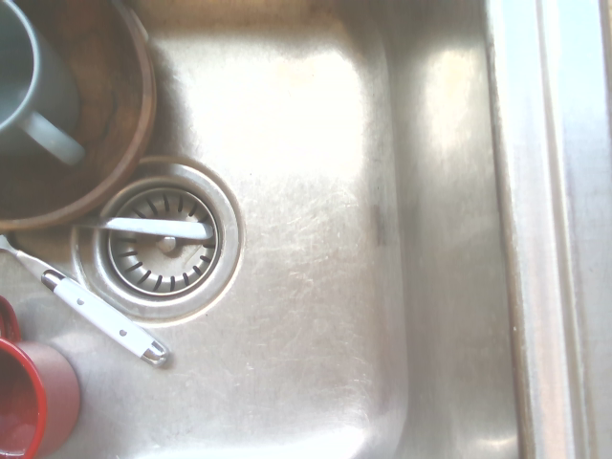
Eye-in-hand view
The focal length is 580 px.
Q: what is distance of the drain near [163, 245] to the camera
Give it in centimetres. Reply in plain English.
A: It's about 40.7 centimeters away.
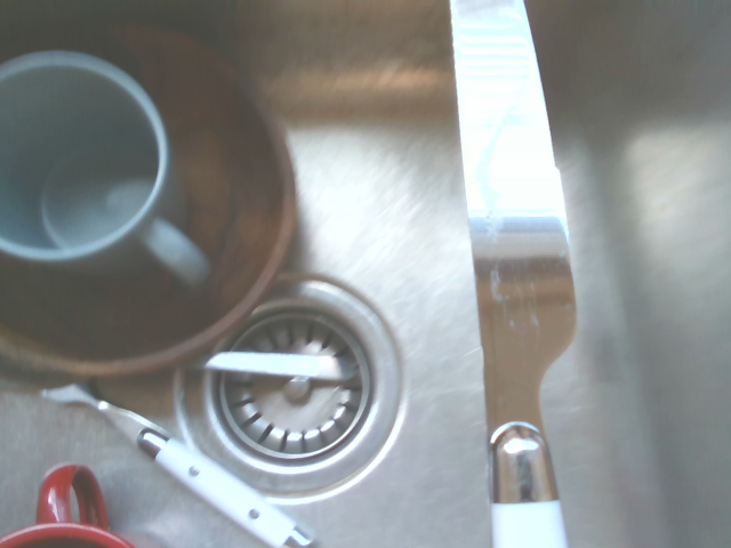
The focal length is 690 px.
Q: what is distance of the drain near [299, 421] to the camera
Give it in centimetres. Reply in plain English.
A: It's about 36.7 centimeters away.
